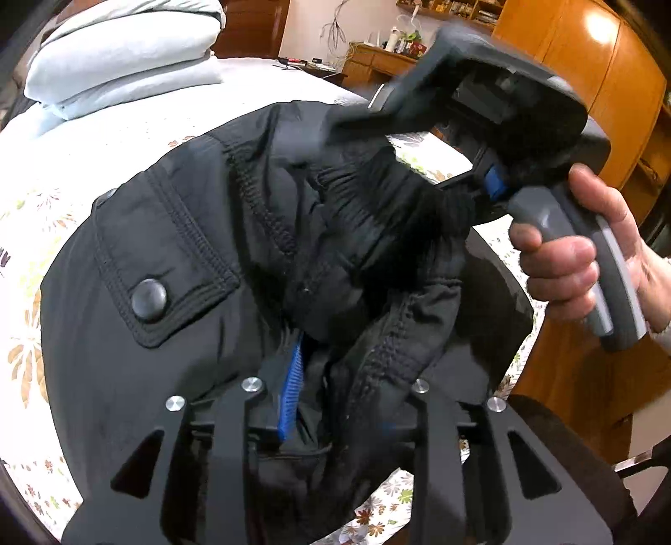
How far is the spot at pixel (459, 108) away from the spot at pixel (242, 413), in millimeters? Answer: 131 mm
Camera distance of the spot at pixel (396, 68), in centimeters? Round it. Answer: 146 cm
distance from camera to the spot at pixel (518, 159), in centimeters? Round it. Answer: 10 cm
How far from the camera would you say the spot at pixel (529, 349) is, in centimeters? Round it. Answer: 25 cm
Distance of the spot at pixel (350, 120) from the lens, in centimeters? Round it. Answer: 8 cm
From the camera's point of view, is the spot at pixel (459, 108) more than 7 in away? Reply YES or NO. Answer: NO
